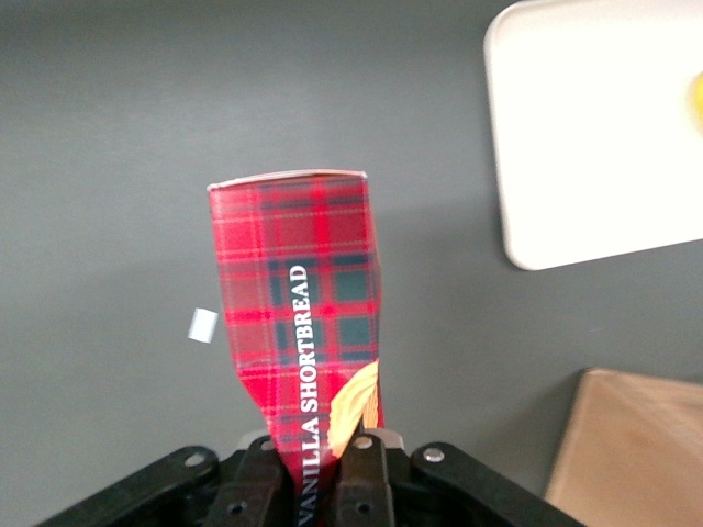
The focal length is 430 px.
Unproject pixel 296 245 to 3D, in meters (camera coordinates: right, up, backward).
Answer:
(-0.014, 0.006, -0.103)

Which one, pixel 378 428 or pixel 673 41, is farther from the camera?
pixel 673 41

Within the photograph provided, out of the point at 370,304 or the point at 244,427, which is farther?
the point at 244,427

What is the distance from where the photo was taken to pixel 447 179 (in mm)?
448

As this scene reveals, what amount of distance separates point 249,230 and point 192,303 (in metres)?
0.392

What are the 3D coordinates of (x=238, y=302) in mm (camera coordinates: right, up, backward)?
(-29, -8, -105)

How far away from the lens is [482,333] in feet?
1.603

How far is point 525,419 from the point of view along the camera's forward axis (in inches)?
20.37

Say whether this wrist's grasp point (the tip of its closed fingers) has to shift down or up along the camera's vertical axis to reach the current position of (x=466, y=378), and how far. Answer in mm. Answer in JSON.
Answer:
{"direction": "down", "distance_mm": 76}

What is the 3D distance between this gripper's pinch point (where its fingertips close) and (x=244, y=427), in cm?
37.8

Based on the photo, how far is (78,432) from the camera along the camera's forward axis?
19.15 inches

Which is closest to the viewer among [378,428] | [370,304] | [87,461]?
[370,304]

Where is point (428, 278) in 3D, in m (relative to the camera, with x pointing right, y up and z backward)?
(0.082, -0.010, -0.471)

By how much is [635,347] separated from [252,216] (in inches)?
21.64

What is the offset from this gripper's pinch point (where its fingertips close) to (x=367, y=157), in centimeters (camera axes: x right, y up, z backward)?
(2.5, 16.7, -27.5)

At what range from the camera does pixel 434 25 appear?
41.5 centimetres

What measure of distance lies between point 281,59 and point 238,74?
0.145 feet

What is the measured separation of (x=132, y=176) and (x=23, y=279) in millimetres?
162

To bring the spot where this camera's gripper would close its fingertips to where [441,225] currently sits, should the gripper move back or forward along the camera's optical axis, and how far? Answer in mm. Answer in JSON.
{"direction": "forward", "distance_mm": 295}

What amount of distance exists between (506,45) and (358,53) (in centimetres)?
14.8

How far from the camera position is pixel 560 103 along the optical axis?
1.431ft

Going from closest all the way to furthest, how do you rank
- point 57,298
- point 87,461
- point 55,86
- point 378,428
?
point 378,428, point 55,86, point 57,298, point 87,461

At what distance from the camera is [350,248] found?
0.342 feet

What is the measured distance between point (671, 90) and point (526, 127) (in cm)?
15.5

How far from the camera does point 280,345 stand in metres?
0.108

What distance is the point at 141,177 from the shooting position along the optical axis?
0.429 m

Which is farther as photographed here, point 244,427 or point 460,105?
point 244,427
